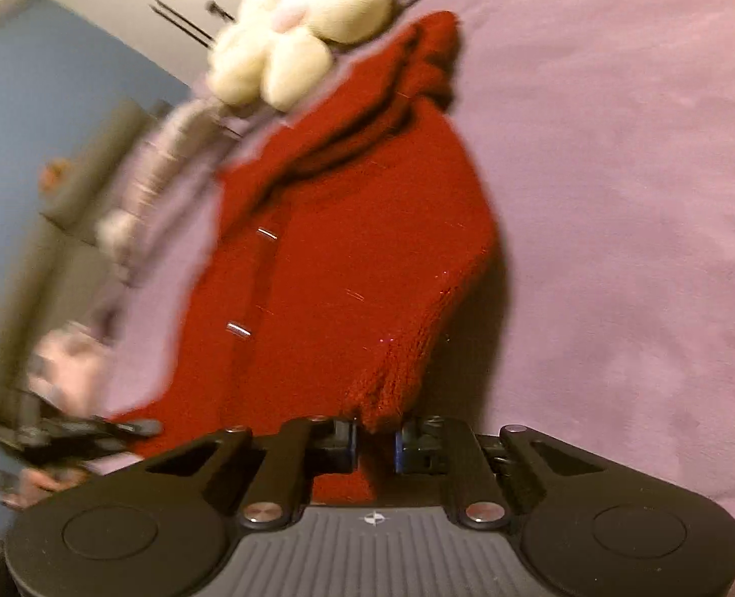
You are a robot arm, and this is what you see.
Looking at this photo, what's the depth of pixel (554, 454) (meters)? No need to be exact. 0.07 m
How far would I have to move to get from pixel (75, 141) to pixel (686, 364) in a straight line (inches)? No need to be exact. 99 in
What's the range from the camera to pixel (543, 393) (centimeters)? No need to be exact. 14 cm
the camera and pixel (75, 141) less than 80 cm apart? No
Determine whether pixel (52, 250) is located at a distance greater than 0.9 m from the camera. Yes
